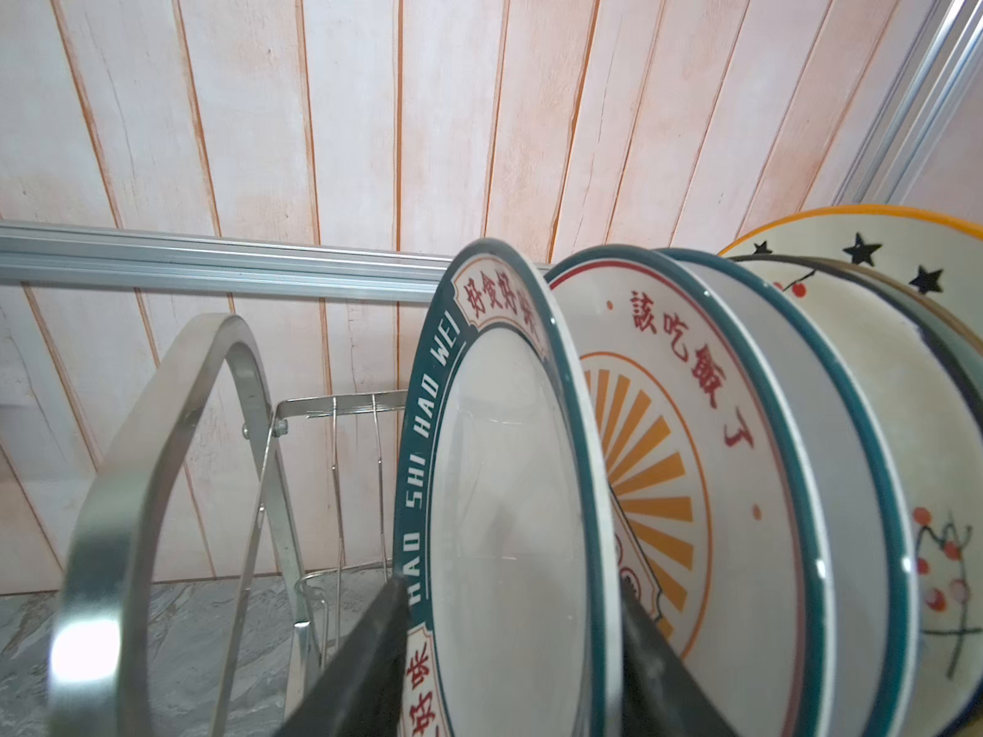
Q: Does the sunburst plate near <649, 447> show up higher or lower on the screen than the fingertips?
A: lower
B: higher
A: B
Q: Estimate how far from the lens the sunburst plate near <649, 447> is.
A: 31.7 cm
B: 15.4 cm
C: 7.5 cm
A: B
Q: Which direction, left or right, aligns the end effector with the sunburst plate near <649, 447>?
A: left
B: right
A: B
